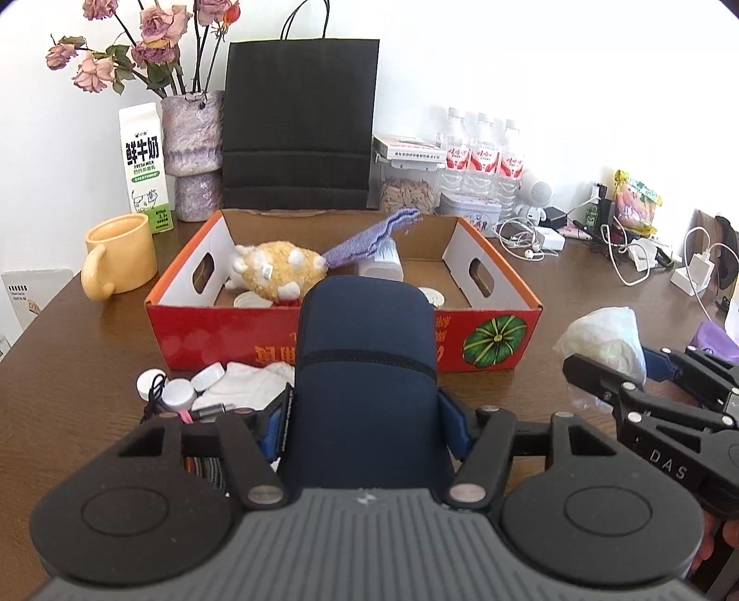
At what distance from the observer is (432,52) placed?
518 millimetres

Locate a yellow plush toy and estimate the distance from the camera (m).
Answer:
(277,273), 0.286 m

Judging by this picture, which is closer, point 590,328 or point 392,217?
point 590,328

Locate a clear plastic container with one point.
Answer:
(381, 266)

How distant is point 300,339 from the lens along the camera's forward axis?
149mm

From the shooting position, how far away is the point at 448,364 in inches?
11.40

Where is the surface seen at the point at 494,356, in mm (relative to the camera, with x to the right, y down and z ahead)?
(113, 42, 290)

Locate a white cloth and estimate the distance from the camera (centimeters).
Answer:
[250, 389], 24.0 centimeters

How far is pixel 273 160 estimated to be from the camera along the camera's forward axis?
20.57 inches

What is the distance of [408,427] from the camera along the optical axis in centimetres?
11.4

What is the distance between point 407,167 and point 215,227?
30.7cm

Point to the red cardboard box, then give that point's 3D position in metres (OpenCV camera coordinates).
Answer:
[490, 338], at (0.103, 0.024, 0.276)

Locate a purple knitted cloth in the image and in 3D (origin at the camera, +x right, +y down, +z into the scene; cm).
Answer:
[370,241], at (0.3, -6.5, 32.9)

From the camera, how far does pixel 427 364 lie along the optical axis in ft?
0.457

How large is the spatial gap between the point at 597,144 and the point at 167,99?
0.901m

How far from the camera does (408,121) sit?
0.596m

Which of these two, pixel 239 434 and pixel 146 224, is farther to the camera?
pixel 146 224

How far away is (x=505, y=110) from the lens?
58.3cm

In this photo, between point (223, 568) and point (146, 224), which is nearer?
point (223, 568)

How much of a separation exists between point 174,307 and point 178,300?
52 mm

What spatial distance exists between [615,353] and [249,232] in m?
0.424

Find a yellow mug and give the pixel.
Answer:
(120, 259)

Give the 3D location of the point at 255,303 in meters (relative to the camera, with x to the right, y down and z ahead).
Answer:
(-0.119, -0.006, 0.353)
